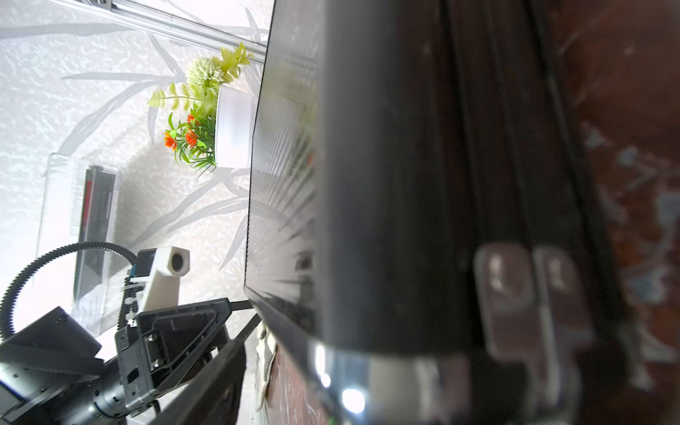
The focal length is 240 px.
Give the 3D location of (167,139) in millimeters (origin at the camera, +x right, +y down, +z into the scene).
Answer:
(-283, -119, 410)

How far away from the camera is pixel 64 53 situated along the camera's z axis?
1.573 feet

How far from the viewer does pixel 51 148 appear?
1.569 ft

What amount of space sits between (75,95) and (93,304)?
399 millimetres

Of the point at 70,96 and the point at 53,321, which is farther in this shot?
the point at 70,96

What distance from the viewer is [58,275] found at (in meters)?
0.408

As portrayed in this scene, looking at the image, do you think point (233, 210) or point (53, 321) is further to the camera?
point (233, 210)

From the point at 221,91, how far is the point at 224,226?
12.83 inches

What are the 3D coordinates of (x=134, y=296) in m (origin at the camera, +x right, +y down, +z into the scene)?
(-0.223, 0.087, 0.269)

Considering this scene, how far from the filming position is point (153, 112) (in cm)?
53.8

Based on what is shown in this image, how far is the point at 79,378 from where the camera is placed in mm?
227

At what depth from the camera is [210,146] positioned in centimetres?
39.3

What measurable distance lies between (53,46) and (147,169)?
0.264 metres

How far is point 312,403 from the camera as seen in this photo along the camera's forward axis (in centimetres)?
23.0

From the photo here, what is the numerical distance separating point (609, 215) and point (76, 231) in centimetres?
62.2

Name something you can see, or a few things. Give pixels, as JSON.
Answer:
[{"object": "chrome latch", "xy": [514, 298]}]

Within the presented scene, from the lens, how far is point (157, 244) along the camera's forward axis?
55.3cm

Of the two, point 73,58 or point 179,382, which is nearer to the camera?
point 179,382
